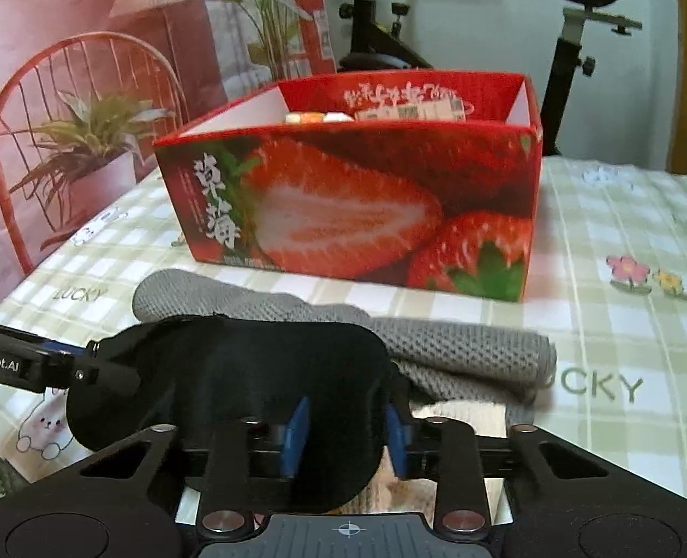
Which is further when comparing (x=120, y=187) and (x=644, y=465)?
(x=120, y=187)

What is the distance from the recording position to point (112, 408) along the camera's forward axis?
7.12 inches

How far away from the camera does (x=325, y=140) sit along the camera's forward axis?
25.5 cm

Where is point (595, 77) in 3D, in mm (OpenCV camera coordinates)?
(771, -641, 970)

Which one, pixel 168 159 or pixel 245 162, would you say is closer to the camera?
pixel 245 162

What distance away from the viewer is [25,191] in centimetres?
50.5

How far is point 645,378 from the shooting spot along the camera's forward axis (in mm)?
196

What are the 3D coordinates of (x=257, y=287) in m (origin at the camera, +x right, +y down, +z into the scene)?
(-0.072, 0.007, 0.340)

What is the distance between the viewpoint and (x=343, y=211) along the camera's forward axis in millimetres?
285

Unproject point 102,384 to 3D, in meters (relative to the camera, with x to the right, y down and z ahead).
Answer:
(-0.129, 0.054, 0.185)

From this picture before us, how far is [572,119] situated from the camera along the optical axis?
1095 mm

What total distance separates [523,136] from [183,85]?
0.73m

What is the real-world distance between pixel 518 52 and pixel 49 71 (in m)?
1.25

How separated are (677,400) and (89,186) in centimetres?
81.7

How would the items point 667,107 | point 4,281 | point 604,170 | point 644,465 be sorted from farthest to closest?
1. point 667,107
2. point 4,281
3. point 604,170
4. point 644,465

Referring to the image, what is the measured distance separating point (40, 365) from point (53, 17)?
65.2 centimetres

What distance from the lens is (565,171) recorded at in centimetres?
45.4

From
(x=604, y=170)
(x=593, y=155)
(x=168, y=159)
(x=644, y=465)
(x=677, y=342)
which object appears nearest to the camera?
(x=644, y=465)

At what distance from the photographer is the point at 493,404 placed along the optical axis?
19.5 cm

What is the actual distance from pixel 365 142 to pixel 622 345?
0.21m

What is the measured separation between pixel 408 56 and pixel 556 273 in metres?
0.98

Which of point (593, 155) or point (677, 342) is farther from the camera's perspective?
point (593, 155)

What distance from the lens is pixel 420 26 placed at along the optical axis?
1.19 m
